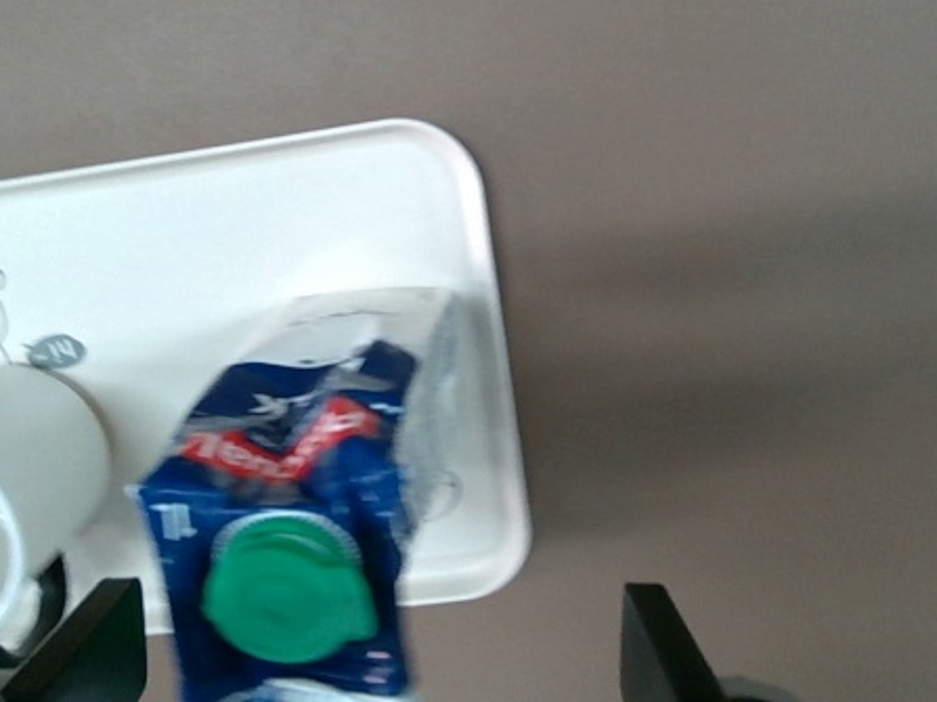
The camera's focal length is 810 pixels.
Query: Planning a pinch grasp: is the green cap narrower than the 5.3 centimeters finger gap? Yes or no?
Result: yes
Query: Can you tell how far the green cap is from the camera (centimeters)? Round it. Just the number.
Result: 17
